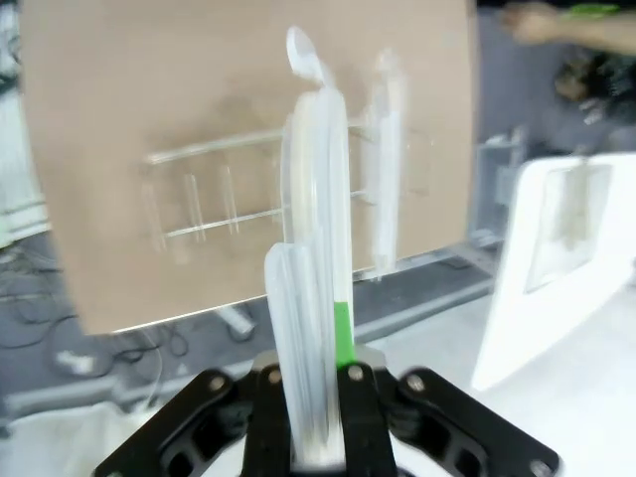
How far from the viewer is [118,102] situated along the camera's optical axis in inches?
12.78

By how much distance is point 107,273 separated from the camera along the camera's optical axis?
38.6cm

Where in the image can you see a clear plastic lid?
(318,239)

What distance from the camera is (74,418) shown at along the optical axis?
1210 millimetres

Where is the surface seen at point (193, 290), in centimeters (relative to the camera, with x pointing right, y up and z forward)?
(-15.8, -5.6, 44.0)

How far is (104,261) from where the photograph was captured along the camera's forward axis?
380 mm

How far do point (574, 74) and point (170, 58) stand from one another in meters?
2.52

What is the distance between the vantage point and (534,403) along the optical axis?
113.5 centimetres

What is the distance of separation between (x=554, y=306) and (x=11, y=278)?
187.4 centimetres

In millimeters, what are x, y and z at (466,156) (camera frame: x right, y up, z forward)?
(234, 142, 526)

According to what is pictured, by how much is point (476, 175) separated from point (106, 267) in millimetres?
1707

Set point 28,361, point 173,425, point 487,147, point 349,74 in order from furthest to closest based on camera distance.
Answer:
point 487,147
point 28,361
point 349,74
point 173,425

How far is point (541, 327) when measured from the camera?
34.20 inches

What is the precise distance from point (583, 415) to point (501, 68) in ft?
5.53

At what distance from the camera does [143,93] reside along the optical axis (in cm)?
33.2

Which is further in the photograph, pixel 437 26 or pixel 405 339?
pixel 405 339

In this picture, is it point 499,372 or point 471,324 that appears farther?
point 471,324

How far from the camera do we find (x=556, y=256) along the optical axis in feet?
2.52
